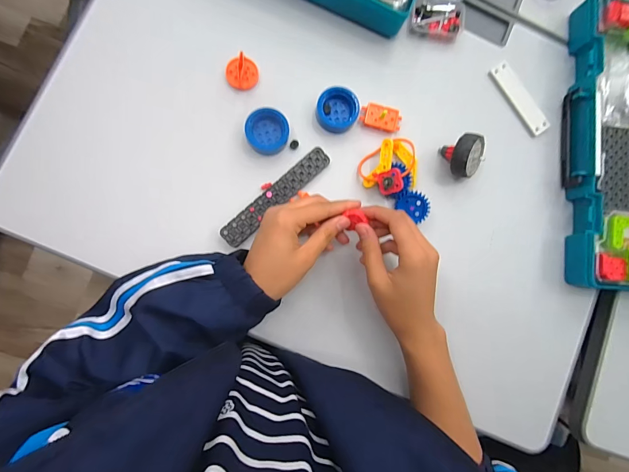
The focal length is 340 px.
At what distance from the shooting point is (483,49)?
0.435m

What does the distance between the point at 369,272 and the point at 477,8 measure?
0.384m

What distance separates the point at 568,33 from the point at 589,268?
31.0 centimetres

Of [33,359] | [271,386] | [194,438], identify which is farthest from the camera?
[33,359]

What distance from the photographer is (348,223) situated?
0.347 meters

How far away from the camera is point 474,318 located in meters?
0.430

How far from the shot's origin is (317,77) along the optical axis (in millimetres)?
435

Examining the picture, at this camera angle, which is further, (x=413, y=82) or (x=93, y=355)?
(x=413, y=82)

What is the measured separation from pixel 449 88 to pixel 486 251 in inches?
8.23

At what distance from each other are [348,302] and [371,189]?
0.442 feet

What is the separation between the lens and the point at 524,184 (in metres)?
0.425

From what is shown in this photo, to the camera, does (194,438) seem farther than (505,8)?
No

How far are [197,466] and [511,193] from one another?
424mm

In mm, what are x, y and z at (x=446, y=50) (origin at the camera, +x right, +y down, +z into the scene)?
(166, -233, 433)

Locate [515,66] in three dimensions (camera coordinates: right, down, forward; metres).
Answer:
(0.255, -0.215, 0.438)

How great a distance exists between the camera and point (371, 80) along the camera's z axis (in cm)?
43.9

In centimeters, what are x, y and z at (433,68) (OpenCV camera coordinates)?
(15.0, -21.1, 43.5)

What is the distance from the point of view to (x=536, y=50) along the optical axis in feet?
1.456

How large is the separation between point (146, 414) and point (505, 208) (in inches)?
16.61

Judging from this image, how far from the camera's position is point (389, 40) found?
1.398 ft

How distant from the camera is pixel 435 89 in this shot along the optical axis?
435 mm

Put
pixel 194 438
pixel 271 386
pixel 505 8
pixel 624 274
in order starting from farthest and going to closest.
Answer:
pixel 505 8 → pixel 624 274 → pixel 271 386 → pixel 194 438

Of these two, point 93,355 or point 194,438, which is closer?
point 194,438
